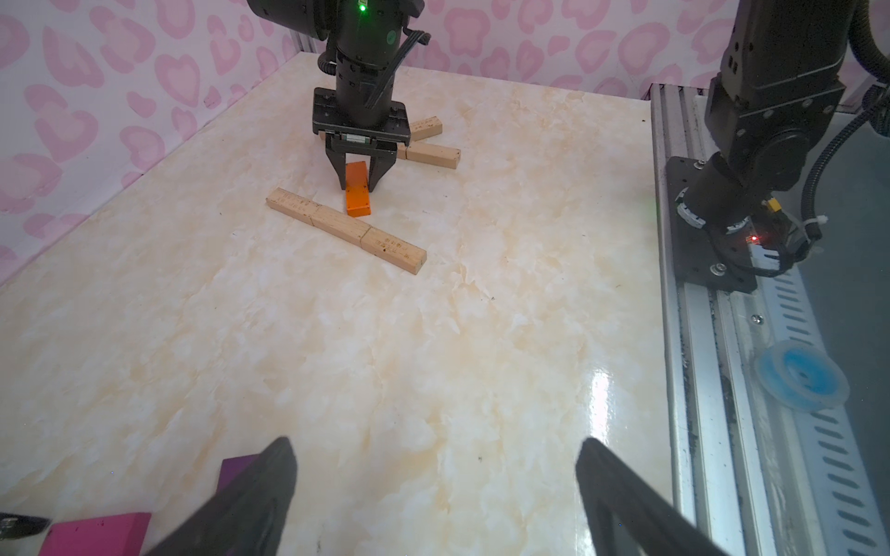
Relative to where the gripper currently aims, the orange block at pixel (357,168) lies 11 cm left and 2 cm up.
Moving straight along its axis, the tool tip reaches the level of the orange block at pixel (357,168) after 39 cm.
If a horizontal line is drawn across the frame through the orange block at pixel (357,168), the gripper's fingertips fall below it.
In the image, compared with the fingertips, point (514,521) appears lower.
